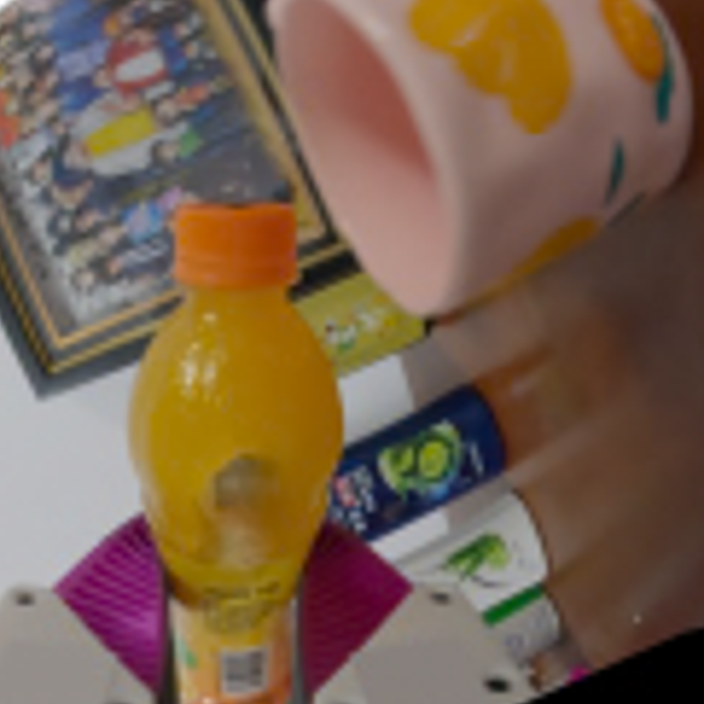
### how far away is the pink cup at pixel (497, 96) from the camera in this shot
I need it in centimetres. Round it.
around 8 cm

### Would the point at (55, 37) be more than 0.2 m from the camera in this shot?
yes

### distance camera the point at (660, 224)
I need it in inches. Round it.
around 6 in

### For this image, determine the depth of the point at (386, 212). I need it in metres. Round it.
around 0.15 m

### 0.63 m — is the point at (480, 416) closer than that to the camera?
yes

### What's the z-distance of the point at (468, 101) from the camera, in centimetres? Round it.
around 8 cm

